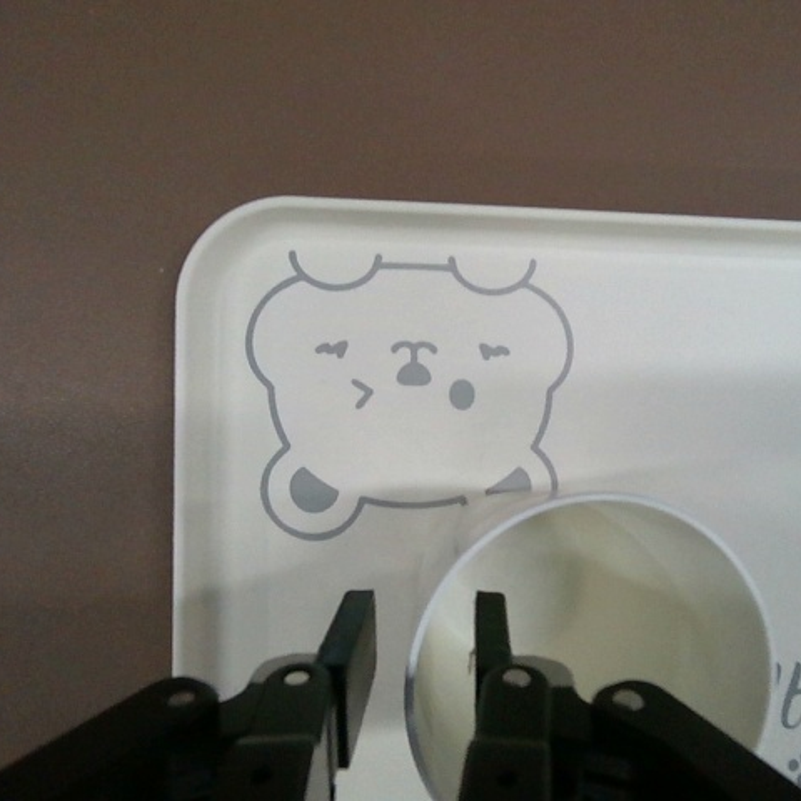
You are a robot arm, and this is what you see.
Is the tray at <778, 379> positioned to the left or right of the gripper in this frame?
Right

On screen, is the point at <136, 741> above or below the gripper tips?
Below

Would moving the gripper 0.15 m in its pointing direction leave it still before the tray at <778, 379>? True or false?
False

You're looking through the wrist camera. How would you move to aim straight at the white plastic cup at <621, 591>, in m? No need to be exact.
Right 0.06 m and up 0.00 m

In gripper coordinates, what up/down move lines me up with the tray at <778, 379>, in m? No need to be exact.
Up 0.07 m

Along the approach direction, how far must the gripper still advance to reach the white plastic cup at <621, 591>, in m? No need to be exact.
0.04 m

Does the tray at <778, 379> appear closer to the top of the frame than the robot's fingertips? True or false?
True

